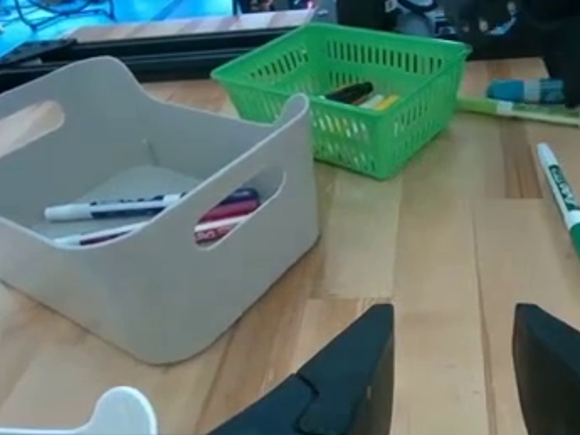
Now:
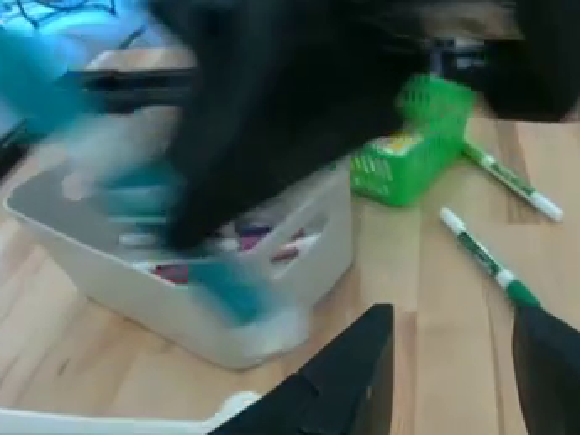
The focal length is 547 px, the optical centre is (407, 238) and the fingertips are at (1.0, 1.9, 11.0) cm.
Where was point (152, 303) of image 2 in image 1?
[69, 284]
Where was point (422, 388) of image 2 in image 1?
[400, 383]
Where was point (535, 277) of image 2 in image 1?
[537, 259]
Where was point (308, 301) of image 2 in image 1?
[259, 283]
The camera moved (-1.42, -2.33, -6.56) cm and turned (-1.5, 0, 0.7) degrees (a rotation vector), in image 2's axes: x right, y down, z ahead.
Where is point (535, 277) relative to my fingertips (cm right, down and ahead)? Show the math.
Match in image 1: (537, 259)
Lens distortion: small
Corrected for the turn = (537, 259) rotated by (1.5, 0, -0.7) degrees = (537, 243)
Disparity in y = 243 - 277 = -34 px
Pixels from centre = 243 - 238 = 5 px
Depth = (focal length * move down - pixels from centre * move ahead) / disparity = (547 * (-2.33) - 5 * (-6.56)) / (-34) = (-1274.51 - (-32.8)) / (-34) = -1241.71 / (-34) = 36.5 cm
Right of the camera = (x - centre x) * depth / focal length = (535 - 407) * 36.5 / 547 = 8.5 cm
Down from the camera = (y - centre y) * depth / focal length = (277 - 238) * 36.5 / 547 = 2.6 cm
Offset = (right, down, depth) - fingertips = (8.5, 2.6, 36.5) - (1.0, 1.9, 11.0) = (7.5, 0.7, 25.5) cm
If I closed now, would that point be between the fingertips? no
